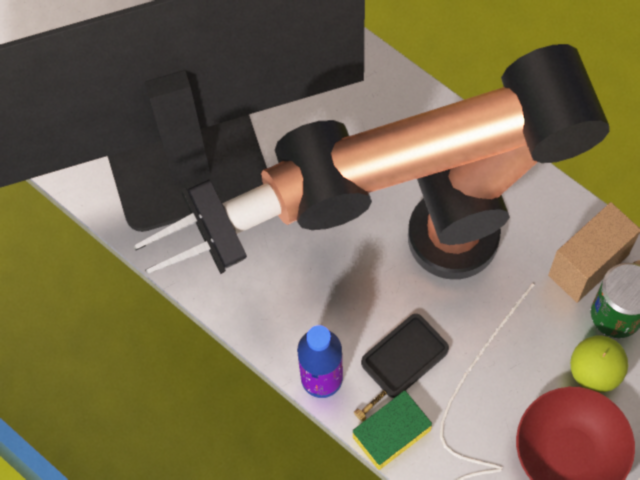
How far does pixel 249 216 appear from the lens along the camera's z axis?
179.5 cm

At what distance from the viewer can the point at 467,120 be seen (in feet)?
5.66

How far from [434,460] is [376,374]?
142 mm

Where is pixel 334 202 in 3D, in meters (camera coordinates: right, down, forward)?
(0.018, -0.048, 1.792)

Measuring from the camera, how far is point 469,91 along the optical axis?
293.6 centimetres

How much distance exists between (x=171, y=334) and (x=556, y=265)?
3.328 ft

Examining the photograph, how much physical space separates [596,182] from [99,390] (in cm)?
107.3

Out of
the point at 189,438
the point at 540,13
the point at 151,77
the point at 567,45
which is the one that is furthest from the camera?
the point at 540,13

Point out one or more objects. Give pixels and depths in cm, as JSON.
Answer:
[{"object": "box", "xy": [593, 252], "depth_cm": 192.0}]

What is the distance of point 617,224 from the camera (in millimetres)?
1934

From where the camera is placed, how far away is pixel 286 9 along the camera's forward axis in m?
1.78

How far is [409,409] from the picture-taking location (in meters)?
1.91

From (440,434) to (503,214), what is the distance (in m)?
0.32

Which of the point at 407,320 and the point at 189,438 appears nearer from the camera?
the point at 407,320

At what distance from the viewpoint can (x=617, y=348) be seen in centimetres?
190.1

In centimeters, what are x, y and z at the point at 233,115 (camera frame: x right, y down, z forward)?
(-12.2, -17.6, 198.9)

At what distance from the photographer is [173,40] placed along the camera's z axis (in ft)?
5.78

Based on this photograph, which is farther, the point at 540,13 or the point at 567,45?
the point at 540,13
